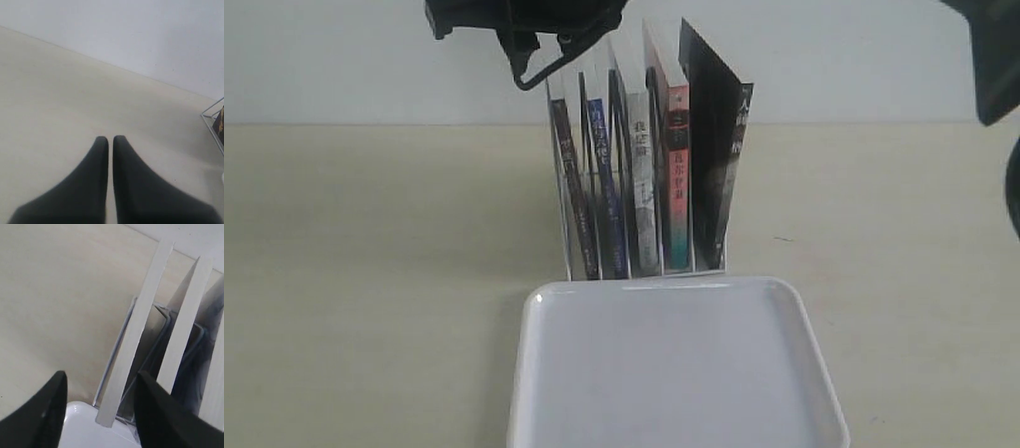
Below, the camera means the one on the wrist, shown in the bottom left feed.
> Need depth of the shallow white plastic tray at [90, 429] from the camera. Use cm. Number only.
34
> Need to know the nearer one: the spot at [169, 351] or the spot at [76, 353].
spot at [169, 351]
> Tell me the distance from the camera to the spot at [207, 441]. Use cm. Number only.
7
